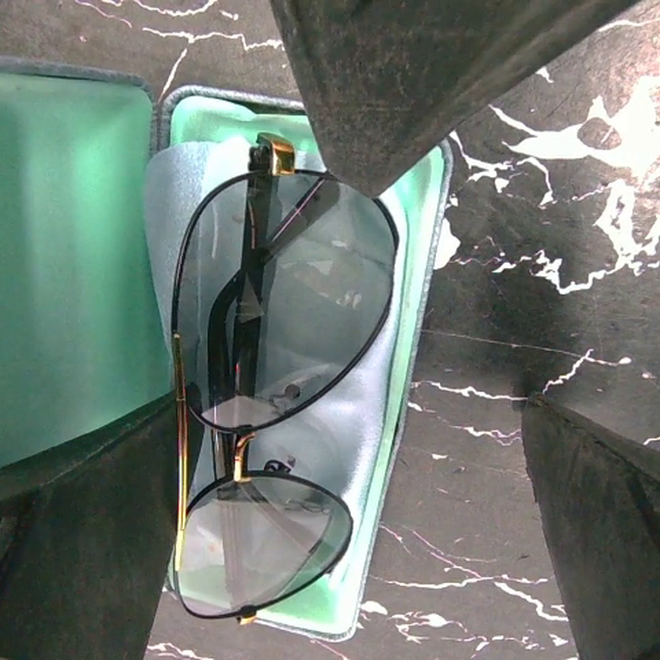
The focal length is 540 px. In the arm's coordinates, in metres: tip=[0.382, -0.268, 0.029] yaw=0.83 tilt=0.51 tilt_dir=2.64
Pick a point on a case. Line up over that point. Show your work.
Case: pixel (47, 289)
Spot straight below the gripper: (356, 401)
Gap right in the image ≈ -0.056 m
Gap up in the image ≈ 0.042 m
Image right, in the arm's axes = (cos(yaw), sin(yaw)) = (cos(0.83), sin(0.83)) = (0.675, 0.738)
Image up, in the arm's axes = (-sin(yaw), cos(yaw)) = (-0.738, 0.675)
Move = gap right · image right + gap up · image up = -0.056 · (0.675, 0.738) + 0.042 · (-0.738, 0.675) = (-0.069, -0.013) m
Goal = tip + move = (0.382, -0.268) + (-0.069, -0.013) = (0.313, -0.281) m
Length of the move = √((-0.069)² + (-0.013)²) = 0.070 m
Lined up to begin with (within 0.02 m)? 0.070 ≥ 0.02, so no
